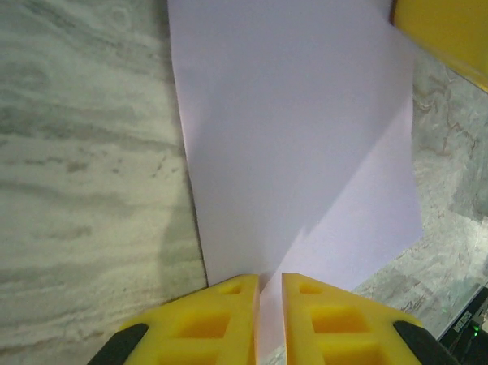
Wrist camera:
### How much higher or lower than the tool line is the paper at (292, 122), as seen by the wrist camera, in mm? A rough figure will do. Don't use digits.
Up: forty-six millimetres.

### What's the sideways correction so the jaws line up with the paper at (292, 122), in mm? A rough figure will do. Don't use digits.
Right: six millimetres.

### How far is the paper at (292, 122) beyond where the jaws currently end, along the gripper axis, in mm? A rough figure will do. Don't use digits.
Fourteen millimetres.

